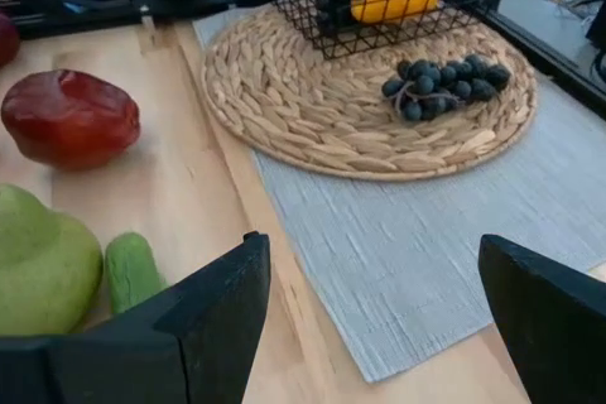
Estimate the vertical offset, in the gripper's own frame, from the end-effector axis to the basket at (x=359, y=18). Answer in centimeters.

6 centimeters up

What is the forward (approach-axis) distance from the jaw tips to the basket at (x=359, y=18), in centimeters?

40 centimeters

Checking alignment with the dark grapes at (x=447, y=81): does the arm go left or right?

Right

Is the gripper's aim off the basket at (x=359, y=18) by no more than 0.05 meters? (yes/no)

No

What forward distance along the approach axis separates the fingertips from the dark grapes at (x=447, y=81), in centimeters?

29 centimeters

